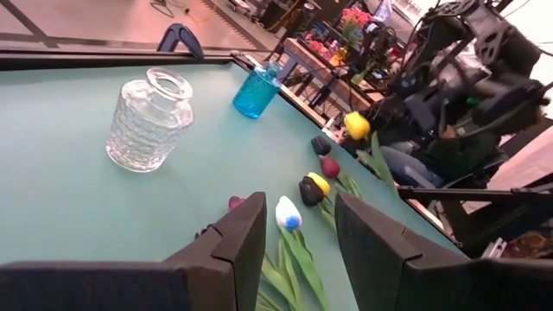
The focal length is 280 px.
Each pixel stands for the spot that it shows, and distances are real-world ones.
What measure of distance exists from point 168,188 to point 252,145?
19.7cm

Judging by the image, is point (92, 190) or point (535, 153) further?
point (535, 153)

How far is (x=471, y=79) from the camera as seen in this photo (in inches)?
16.16

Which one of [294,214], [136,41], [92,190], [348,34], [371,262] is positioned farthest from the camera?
[136,41]

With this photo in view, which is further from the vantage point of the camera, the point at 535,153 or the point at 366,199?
the point at 535,153

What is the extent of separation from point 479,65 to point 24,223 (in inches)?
22.12

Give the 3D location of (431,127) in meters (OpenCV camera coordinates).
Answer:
(0.230, -0.046, 0.418)

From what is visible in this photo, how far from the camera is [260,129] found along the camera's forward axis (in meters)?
0.536

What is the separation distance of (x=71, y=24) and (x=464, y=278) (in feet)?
8.828

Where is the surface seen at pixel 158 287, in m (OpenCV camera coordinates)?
(-0.015, 0.016, 0.035)

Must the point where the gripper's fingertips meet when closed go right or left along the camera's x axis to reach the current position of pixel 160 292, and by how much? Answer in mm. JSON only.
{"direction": "left", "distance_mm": 25}

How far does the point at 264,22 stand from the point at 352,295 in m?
5.867

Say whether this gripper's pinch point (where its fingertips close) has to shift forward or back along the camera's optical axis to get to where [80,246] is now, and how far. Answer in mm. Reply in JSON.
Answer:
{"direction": "forward", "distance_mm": 104}

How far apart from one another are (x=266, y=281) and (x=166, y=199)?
0.441 ft

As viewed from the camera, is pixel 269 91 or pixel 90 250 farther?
pixel 269 91

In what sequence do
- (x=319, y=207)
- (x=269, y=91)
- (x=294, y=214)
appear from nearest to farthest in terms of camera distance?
(x=294, y=214) → (x=319, y=207) → (x=269, y=91)

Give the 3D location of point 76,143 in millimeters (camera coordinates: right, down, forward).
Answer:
(-201, -14, 277)

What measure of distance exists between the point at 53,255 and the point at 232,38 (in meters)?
4.513

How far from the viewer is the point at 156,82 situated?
25.7cm

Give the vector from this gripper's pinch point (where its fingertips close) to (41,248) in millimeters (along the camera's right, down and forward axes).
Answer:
(-180, 46, 89)

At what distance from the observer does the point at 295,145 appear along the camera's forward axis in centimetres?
57.5

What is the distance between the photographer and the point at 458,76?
0.432 metres

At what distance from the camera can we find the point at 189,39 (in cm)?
55.9

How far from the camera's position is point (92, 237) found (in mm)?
224

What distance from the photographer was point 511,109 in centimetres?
36.1

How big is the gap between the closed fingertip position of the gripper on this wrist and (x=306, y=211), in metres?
0.328

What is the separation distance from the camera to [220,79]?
1.929 feet
